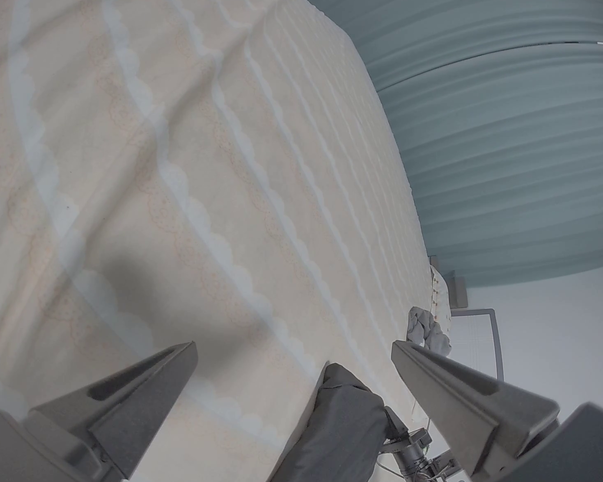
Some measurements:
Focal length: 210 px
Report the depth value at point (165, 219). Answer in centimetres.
about 11.6cm
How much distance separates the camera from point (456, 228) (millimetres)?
about 1367mm
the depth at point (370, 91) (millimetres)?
about 807mm
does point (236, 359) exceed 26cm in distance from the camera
no
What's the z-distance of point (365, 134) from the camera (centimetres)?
about 50.3cm
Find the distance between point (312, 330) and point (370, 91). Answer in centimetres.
about 100.7cm
